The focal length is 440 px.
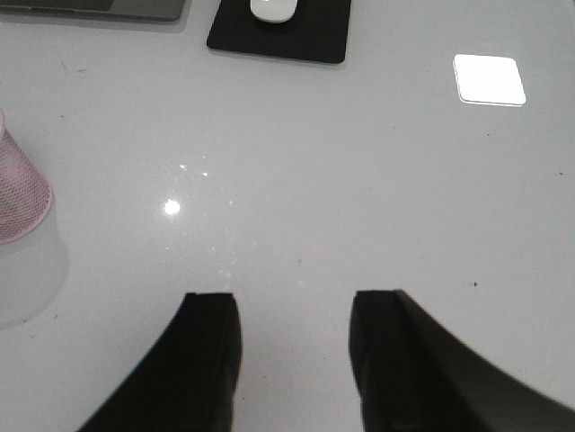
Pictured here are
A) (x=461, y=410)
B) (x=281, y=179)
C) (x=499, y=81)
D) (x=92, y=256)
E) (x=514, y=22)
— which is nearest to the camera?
(x=461, y=410)

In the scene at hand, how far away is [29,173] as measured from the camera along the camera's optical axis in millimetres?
373

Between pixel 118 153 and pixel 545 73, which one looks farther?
pixel 545 73

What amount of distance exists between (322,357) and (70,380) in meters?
0.19

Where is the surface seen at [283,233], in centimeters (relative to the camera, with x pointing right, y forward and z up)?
(-0.1, 39.9, -2.5)

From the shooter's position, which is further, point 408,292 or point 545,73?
point 545,73

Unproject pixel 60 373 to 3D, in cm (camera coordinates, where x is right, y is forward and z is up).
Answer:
(-16.7, 33.3, -12.5)

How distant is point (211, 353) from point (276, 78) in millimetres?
449

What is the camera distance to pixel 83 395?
326mm

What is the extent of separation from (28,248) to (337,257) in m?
0.27

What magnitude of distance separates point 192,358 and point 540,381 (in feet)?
1.14

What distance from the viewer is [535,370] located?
344mm

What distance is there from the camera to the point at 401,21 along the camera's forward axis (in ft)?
1.84

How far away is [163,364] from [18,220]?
0.36 meters

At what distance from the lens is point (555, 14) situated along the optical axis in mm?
579

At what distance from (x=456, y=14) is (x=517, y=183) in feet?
0.85

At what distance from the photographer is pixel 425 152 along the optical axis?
452mm

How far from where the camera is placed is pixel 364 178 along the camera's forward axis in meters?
0.43

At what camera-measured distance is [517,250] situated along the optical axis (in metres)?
0.40

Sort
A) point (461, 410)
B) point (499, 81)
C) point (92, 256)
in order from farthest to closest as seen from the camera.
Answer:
1. point (499, 81)
2. point (92, 256)
3. point (461, 410)

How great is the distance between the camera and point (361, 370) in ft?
0.32

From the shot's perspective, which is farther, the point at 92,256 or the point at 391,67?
the point at 391,67

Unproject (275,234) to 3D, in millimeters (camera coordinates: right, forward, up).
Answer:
(-8, 398, -26)
